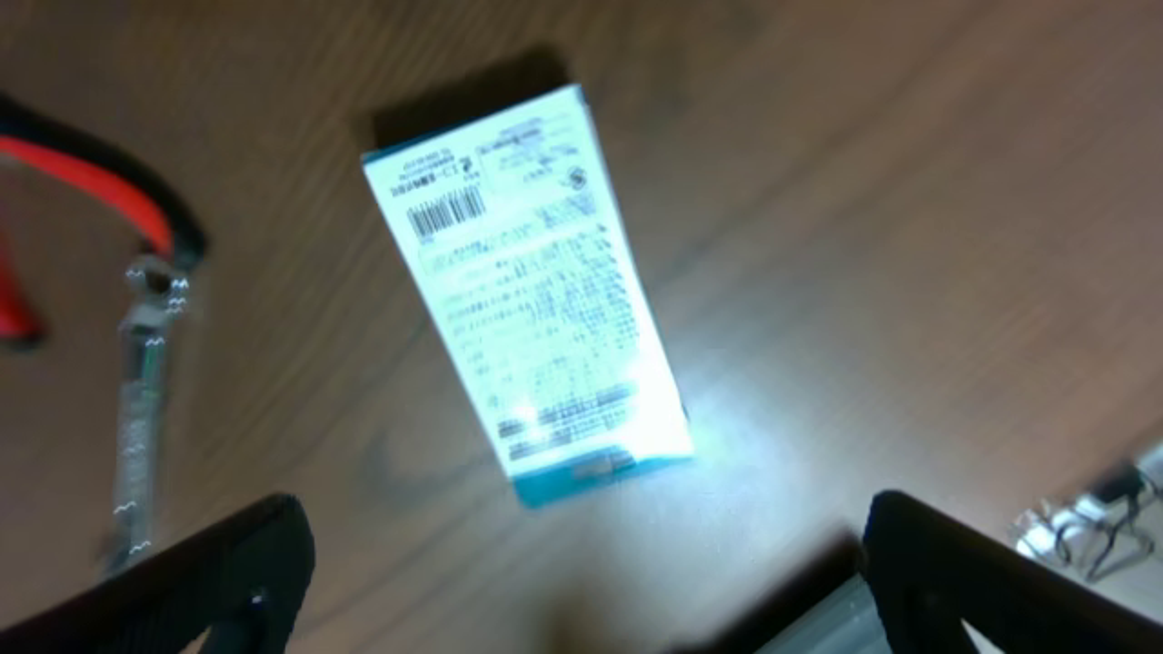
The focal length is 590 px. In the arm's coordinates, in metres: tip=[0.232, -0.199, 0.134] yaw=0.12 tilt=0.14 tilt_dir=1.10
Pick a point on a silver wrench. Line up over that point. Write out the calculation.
Silver wrench: pixel (159, 284)
Spot straight below the gripper: (550, 316)
Offset right in the picture ≈ -0.146 m
Offset up in the picture ≈ 0.010 m
Picture right, in the arm's axes = (cos(yaw), sin(yaw)) = (cos(0.12), sin(0.12)) = (0.993, 0.120)
Picture up, in the arm's axes = (-sin(yaw), cos(yaw)) = (-0.120, 0.993)
Move = offset right · picture right + offset up · picture up = -0.146 · (0.993, 0.120) + 0.010 · (-0.120, 0.993) = (-0.146, -0.008) m
Target = tip + move = (0.232, -0.199) + (-0.146, -0.008) = (0.086, -0.207) m
Length of the move = √((-0.146)² + (-0.008)²) = 0.146 m
Lined up already (within 0.02 m)? 0.146 ≥ 0.02, so no
